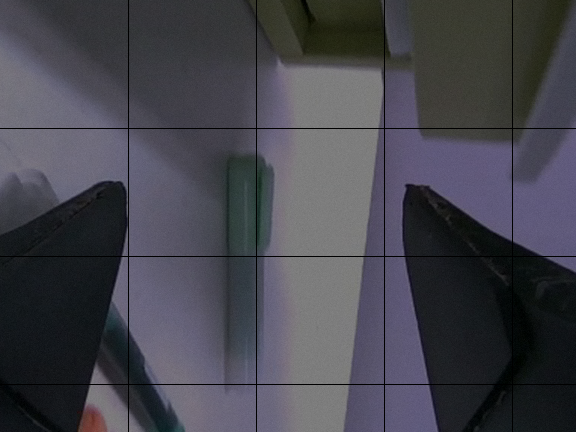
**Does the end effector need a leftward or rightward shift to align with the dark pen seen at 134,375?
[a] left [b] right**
a

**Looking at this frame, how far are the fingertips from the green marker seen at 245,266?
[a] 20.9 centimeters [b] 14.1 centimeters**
b

